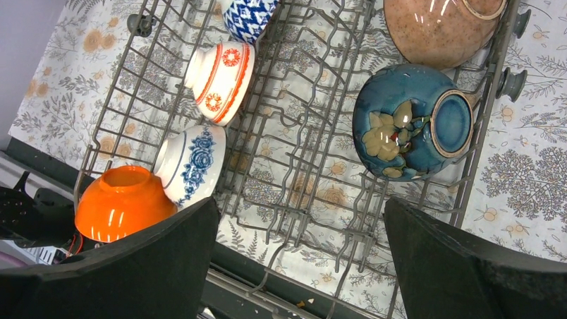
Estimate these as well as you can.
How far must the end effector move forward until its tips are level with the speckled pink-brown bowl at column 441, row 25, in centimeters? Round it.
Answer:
20
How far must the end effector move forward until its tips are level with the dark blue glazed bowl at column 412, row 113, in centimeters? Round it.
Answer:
12
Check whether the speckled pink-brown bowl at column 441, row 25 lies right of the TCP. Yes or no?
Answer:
yes
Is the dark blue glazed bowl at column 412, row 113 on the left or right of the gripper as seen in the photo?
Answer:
right
